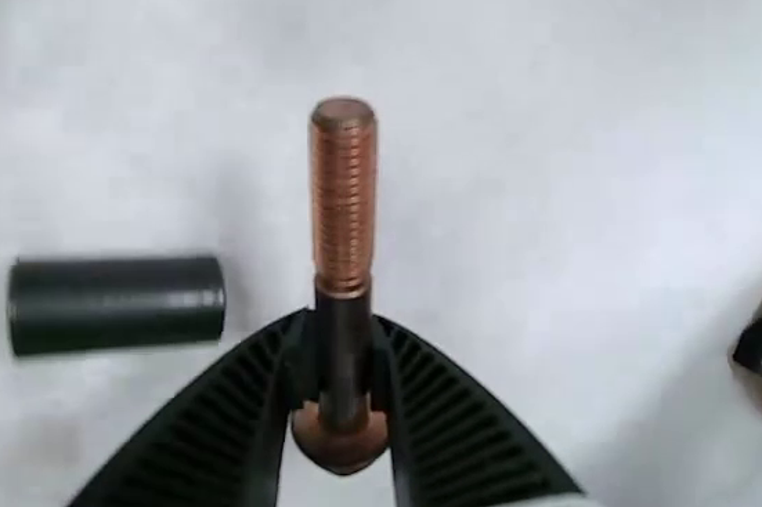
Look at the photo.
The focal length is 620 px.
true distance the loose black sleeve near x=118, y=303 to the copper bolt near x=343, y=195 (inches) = 2
